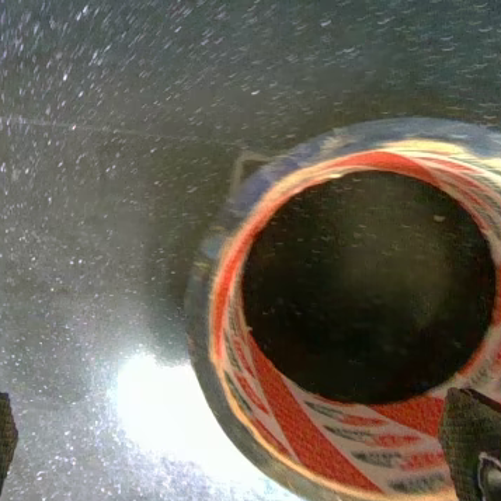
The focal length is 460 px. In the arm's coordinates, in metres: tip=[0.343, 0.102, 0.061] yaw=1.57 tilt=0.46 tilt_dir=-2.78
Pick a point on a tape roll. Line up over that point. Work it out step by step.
Tape roll: pixel (272, 406)
Where the gripper would land: (237, 381)
Offset right in the picture ≈ 0.007 m
Offset up in the picture ≈ -0.010 m
Picture right, in the arm's axes = (cos(yaw), sin(yaw)) = (cos(1.57), sin(1.57)) = (0.001, 1.000)
Picture up, in the arm's axes = (-sin(yaw), cos(yaw)) = (-1.000, 0.001)
Move = offset right · picture right + offset up · picture up = 0.007 · (0.001, 1.000) + (-0.010) · (-1.000, 0.001) = (0.010, 0.007) m
Goal = tip + move = (0.343, 0.102) + (0.010, 0.007) = (0.353, 0.109) m
Length of the move = √(0.010² + 0.007²) = 0.012 m
Lined up before moving (within 0.02 m)? 0.012 < 0.02, so yes
